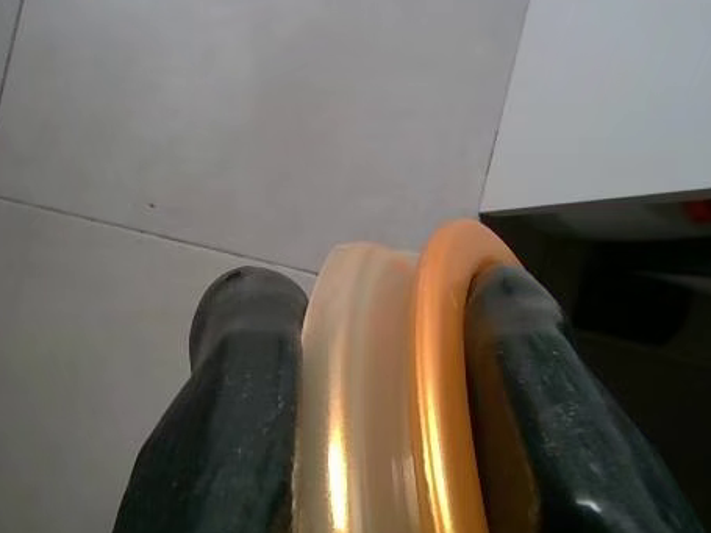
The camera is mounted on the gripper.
In this picture, how far from the camera is the round container at (397, 435) (cm)? -> Approx. 6.9 cm.
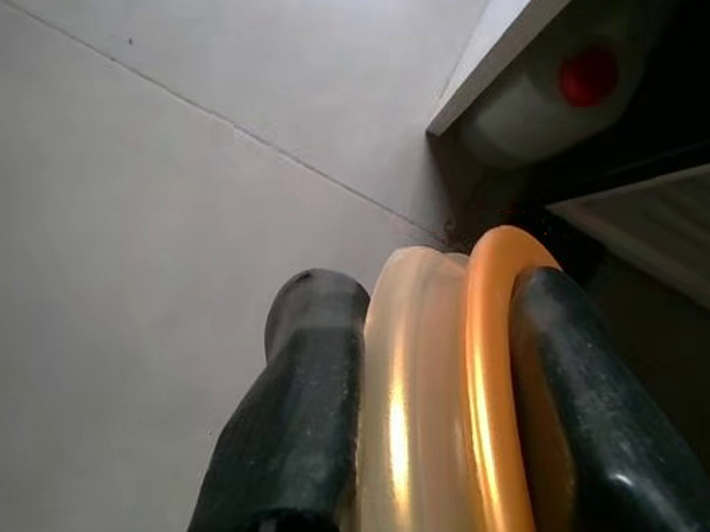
In this picture, how far from the camera is the tiled floor at (154, 224) (cm)? -> Approx. 64.3 cm.
